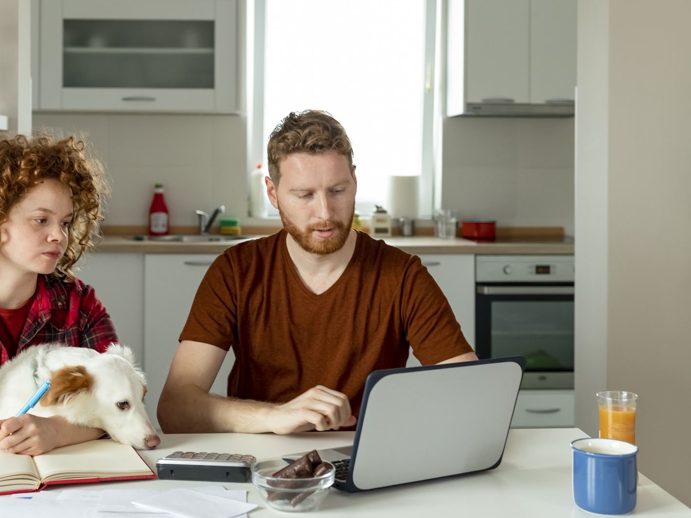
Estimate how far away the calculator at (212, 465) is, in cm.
120.7
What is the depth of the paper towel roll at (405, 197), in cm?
412.9
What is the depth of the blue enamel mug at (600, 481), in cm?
106.8
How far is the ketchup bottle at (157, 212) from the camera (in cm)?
391.6
